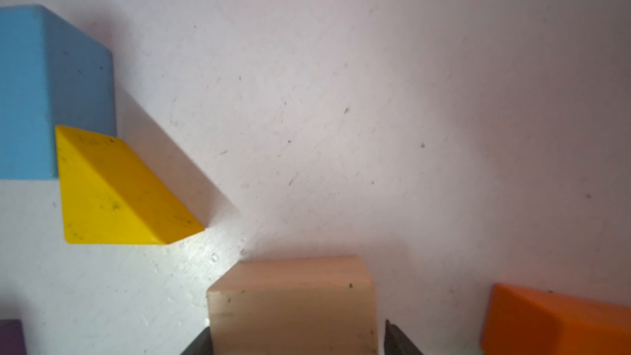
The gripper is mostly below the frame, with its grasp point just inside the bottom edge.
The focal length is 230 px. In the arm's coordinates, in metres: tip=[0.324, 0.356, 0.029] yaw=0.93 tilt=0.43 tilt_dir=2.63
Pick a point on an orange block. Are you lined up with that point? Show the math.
Orange block: at (566, 345)
Where the gripper would land: (305, 339)
Offset right in the image ~ 0.085 m
Offset up in the image ~ 0.010 m, ignoring height (the point only appears below the landing spot because of the viewpoint)
Image right, in the arm's axes = (cos(yaw), sin(yaw)) = (cos(0.93), sin(0.93)) = (0.598, 0.802)
Image up, in the arm's axes = (-sin(yaw), cos(yaw)) = (-0.802, 0.598)
Move = offset right * image right + offset up * image up = 0.085 * (0.598, 0.802) + 0.010 * (-0.802, 0.598) = (0.043, 0.074) m
Goal = tip + move = (0.324, 0.356) + (0.043, 0.074) = (0.367, 0.430) m
Distance to move = sqrt(0.043**2 + 0.074**2) = 0.086 m
Lined up (within 0.02 m)? 0.086 >= 0.02, so no
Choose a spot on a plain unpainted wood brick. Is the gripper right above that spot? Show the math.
Plain unpainted wood brick: at (292, 311)
Where the gripper would land: (305, 339)
Offset right in the image ~ -0.005 m
Offset up in the image ~ 0.018 m
Image right, in the arm's axes = (cos(yaw), sin(yaw)) = (cos(0.93), sin(0.93)) = (0.598, 0.802)
Image up, in the arm's axes = (-sin(yaw), cos(yaw)) = (-0.802, 0.598)
Move = offset right * image right + offset up * image up = -0.005 * (0.598, 0.802) + 0.018 * (-0.802, 0.598) = (-0.017, 0.007) m
Goal = tip + move = (0.324, 0.356) + (-0.017, 0.007) = (0.307, 0.363) m
Distance to move = sqrt((-0.017)**2 + 0.007**2) = 0.018 m
Lined up (within 0.02 m)? 0.018 < 0.02, so yes
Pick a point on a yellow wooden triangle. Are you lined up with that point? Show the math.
Yellow wooden triangle: at (121, 207)
Where the gripper would land: (305, 339)
Offset right in the image ~ -0.070 m
Offset up in the image ~ 0.050 m
Image right, in the arm's axes = (cos(yaw), sin(yaw)) = (cos(0.93), sin(0.93)) = (0.598, 0.802)
Image up, in the arm's axes = (-sin(yaw), cos(yaw)) = (-0.802, 0.598)
Move = offset right * image right + offset up * image up = -0.070 * (0.598, 0.802) + 0.050 * (-0.802, 0.598) = (-0.082, -0.026) m
Goal = tip + move = (0.324, 0.356) + (-0.082, -0.026) = (0.242, 0.330) m
Distance to move = sqrt((-0.082)**2 + (-0.026)**2) = 0.086 m
Lined up (within 0.02 m)? 0.086 >= 0.02, so no
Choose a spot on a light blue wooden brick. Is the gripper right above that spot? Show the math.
Light blue wooden brick: at (48, 69)
Where the gripper would land: (305, 339)
Offset right in the image ~ -0.097 m
Offset up in the image ~ 0.098 m
Image right, in the arm's axes = (cos(yaw), sin(yaw)) = (cos(0.93), sin(0.93)) = (0.598, 0.802)
Image up, in the arm's axes = (-sin(yaw), cos(yaw)) = (-0.802, 0.598)
Move = offset right * image right + offset up * image up = -0.097 * (0.598, 0.802) + 0.098 * (-0.802, 0.598) = (-0.137, -0.019) m
Goal = tip + move = (0.324, 0.356) + (-0.137, -0.019) = (0.187, 0.337) m
Distance to move = sqrt((-0.137)**2 + (-0.019)**2) = 0.138 m
Lined up (within 0.02 m)? 0.138 >= 0.02, so no
